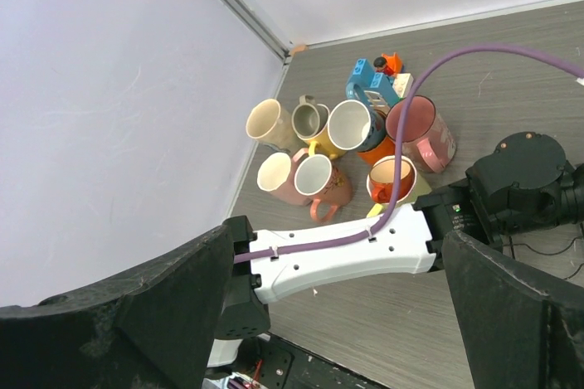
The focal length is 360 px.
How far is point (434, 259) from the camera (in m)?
0.350
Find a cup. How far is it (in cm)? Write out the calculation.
Pixel: (323, 183)
Edges: (299, 165), (338, 207)
Span in pixels = sqrt((338 - 299)^2 + (207 - 165)^2) = 57 px
Real span ≈ 10.9 cm
Distance from the camera = focal length * real span / span in pixels = 360 * 10.9 / 57 = 68.8 cm
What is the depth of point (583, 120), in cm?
54.1
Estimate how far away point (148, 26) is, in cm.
77.0
